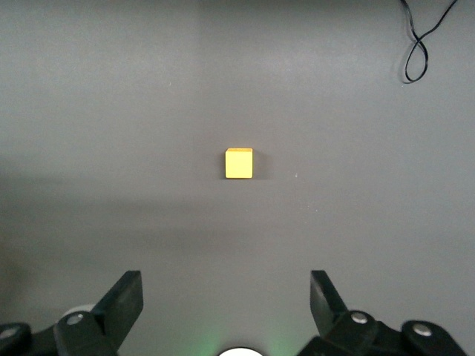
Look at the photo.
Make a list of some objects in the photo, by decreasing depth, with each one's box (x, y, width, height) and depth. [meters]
yellow cube: [226, 148, 27, 31], 0.538 m
black cable: [401, 0, 57, 84], 0.518 m

